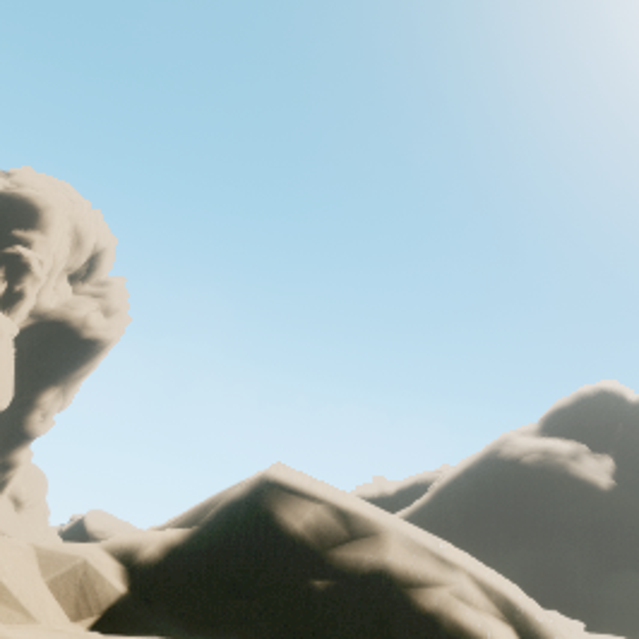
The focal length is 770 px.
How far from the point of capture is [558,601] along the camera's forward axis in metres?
61.5

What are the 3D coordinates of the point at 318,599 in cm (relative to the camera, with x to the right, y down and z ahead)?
(1, 214, 558)

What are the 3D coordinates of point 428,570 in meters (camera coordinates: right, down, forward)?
(0.90, 2.07, 5.96)

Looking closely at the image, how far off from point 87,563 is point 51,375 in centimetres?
8149

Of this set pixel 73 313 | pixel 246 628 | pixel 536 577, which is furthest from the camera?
pixel 73 313

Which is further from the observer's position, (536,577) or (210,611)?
(536,577)

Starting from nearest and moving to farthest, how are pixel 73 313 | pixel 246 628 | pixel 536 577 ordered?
pixel 246 628
pixel 536 577
pixel 73 313

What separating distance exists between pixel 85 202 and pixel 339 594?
267 ft

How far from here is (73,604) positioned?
502 cm

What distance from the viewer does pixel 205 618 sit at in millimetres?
5508

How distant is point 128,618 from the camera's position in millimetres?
5120

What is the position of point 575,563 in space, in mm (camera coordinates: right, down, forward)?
(22795, 21819, 63607)

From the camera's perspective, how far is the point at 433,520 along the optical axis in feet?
252

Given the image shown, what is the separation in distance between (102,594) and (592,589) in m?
68.1

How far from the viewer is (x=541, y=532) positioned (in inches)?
2745

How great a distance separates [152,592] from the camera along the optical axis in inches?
222

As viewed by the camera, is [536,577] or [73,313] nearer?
[536,577]

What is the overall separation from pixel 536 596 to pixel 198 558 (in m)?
63.6

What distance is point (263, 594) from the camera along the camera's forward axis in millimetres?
5666

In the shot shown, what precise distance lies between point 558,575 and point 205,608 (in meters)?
64.6

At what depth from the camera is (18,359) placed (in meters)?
77.7

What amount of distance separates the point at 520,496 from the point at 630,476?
43.5 feet
